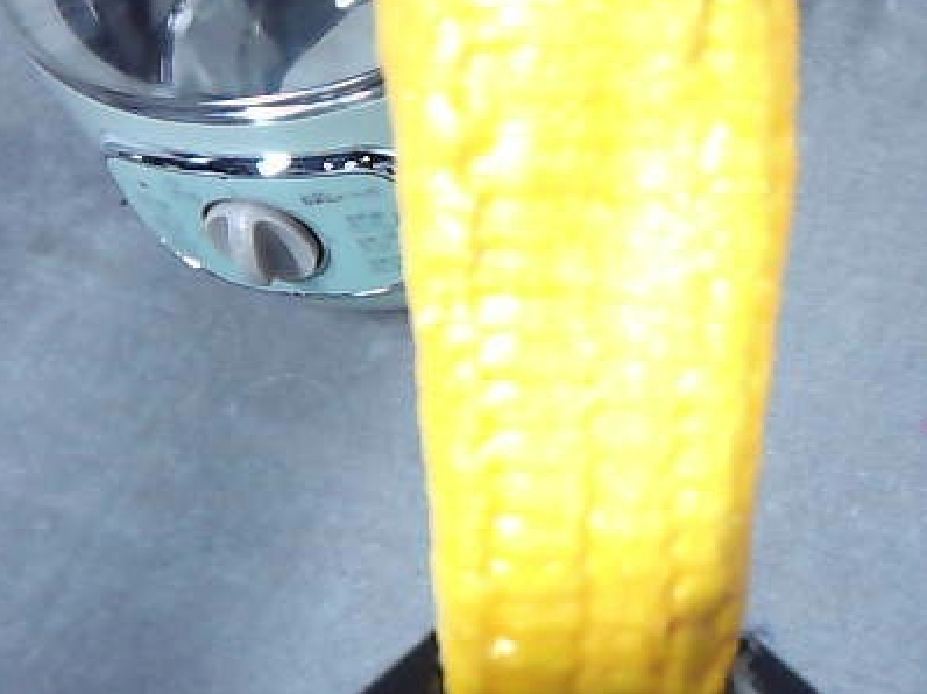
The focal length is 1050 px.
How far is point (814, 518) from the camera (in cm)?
38.7
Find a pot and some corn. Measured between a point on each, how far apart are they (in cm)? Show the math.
Pot: pixel (215, 185), depth ≈ 34.6 cm
Corn: pixel (592, 289), depth ≈ 9.1 cm
Offset across the image ≈ 14.6 cm
Depth offset = 34.6 - 9.1 = 25.5 cm
Distance = √(offset across the image² + depth offset²) = √(14.6² + 25.5²) = 29.4 cm
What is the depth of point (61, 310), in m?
0.466
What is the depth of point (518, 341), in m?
0.092
